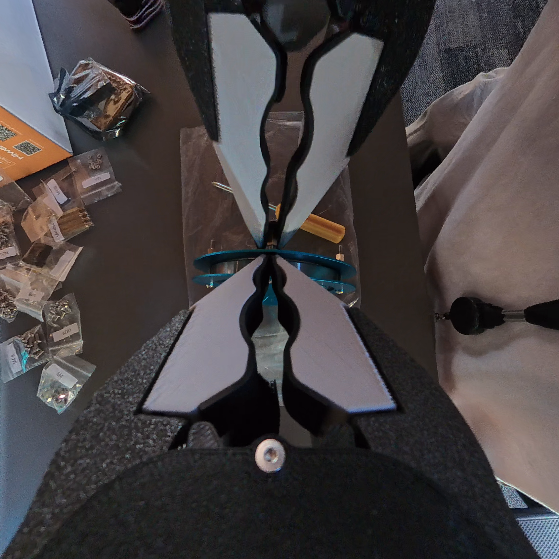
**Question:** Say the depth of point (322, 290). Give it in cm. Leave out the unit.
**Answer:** 10.6

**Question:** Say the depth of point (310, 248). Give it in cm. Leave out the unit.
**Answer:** 26.6

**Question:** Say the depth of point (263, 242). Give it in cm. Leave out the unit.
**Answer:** 15.7

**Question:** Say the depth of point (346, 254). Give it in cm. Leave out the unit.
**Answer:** 26.3

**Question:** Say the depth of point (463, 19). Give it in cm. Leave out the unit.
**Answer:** 108.6

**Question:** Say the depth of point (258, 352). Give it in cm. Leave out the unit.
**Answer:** 25.7

